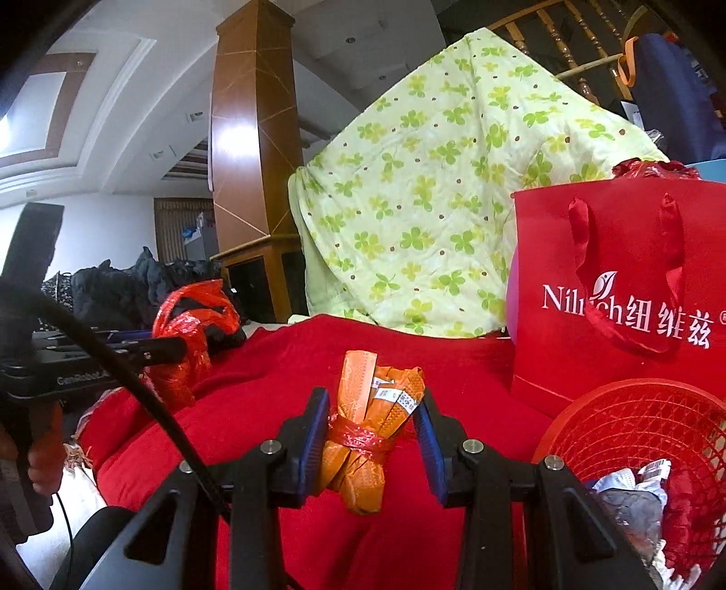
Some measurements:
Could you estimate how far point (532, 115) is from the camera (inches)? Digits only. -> 20.4
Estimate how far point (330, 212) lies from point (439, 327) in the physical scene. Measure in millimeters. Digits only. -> 692
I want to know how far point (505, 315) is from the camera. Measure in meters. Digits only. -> 0.847
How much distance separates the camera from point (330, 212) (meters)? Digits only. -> 1.162
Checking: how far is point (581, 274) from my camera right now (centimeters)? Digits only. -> 26.3
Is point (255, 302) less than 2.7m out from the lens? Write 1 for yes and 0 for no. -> 1
